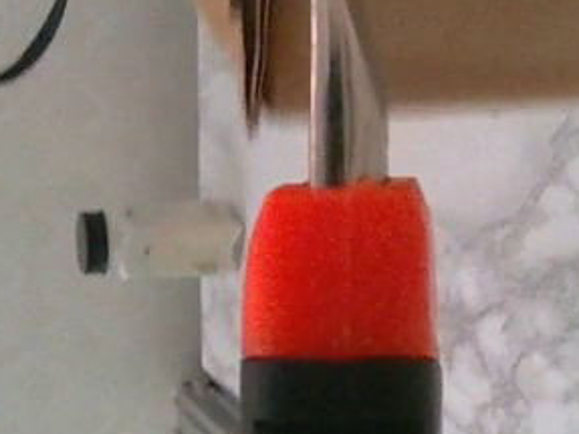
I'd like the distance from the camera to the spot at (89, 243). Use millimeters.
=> 522
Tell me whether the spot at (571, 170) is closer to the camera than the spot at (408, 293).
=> No.
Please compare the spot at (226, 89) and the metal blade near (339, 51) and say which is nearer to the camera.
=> metal blade near (339, 51)
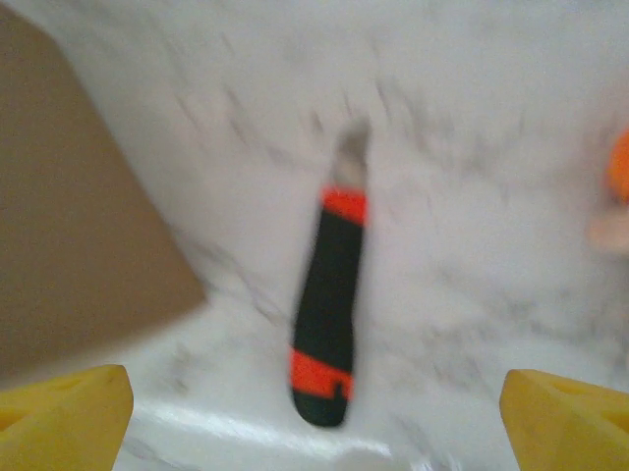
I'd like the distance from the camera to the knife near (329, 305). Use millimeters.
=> 232
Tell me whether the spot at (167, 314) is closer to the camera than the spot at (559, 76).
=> Yes.
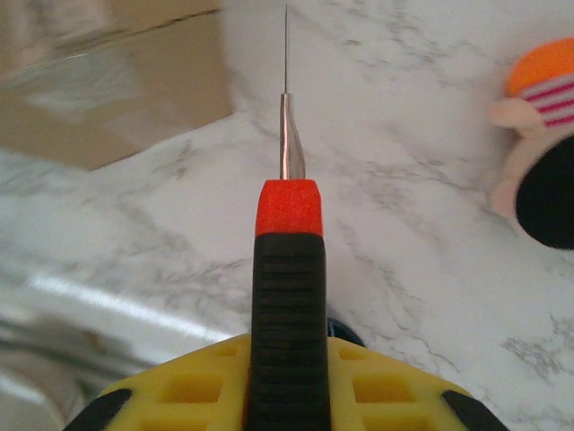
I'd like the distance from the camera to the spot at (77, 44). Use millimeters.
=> 139
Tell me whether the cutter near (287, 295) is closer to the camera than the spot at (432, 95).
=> Yes.
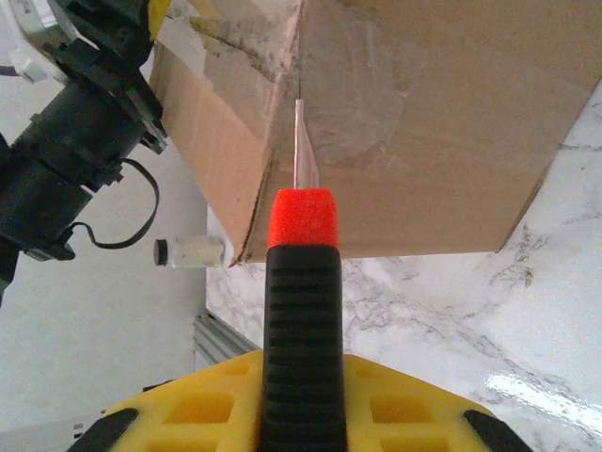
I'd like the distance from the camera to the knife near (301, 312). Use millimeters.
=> 66
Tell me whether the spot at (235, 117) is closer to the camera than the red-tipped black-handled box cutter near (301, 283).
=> No.
